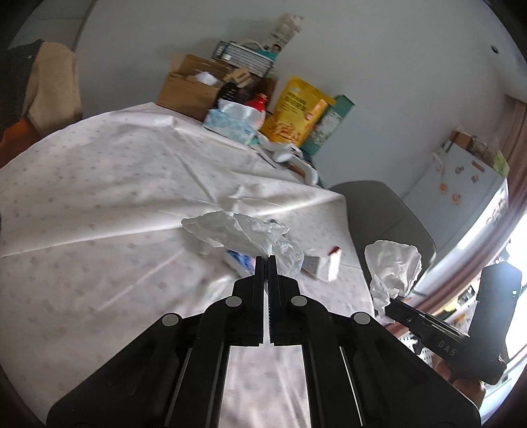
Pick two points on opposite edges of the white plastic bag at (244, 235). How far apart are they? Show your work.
True span ≈ 2.5 cm
Edges: (238, 251), (252, 217)
Span in the image = √((252 − 238)² + (251 − 217)²) = 37 px
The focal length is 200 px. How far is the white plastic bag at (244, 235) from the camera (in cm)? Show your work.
Depth = focal length × true span ÷ span in the image = 200 × 2.5 ÷ 37 = 13.5 cm
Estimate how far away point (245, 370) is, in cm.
15.0
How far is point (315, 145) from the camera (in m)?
0.946
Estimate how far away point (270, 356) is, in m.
0.173
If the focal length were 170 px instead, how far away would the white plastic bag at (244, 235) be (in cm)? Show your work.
Depth = focal length × true span ÷ span in the image = 170 × 2.5 ÷ 37 = 11.5 cm
